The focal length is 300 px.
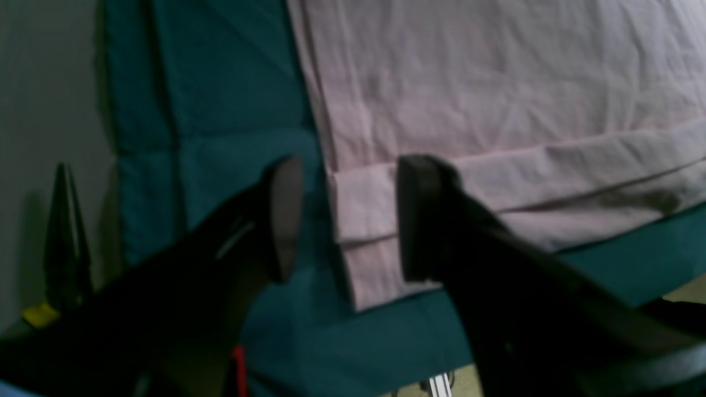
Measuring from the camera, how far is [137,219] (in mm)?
178

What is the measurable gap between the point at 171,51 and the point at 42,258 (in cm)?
14.5

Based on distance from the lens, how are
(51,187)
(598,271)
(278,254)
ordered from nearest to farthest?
(278,254) → (51,187) → (598,271)

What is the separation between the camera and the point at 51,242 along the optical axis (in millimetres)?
158

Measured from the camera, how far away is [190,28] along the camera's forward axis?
19.4 centimetres

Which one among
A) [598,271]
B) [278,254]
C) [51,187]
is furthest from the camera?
[598,271]

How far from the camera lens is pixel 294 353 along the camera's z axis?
186 mm

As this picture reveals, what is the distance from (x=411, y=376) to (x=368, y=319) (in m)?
0.048

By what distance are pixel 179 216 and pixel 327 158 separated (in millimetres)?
98

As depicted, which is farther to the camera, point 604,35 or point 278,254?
point 604,35

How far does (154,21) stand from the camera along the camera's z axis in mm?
190

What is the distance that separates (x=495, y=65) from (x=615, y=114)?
11.7cm

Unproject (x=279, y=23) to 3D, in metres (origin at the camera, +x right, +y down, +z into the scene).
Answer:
(-0.054, -0.122, 0.205)

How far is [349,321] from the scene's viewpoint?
19.4 cm

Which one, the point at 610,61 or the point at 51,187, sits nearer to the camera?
the point at 51,187

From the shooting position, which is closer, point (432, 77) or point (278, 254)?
point (278, 254)

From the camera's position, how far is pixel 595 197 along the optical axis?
0.232 metres

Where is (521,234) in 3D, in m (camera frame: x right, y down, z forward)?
(0.115, 0.023, 0.212)

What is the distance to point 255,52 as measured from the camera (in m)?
0.200

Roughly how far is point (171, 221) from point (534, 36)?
0.998ft

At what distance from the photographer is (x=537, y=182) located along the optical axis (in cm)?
22.3

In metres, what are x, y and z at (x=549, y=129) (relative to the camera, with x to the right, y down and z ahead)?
(0.150, -0.057, 0.236)

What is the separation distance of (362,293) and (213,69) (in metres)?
0.172
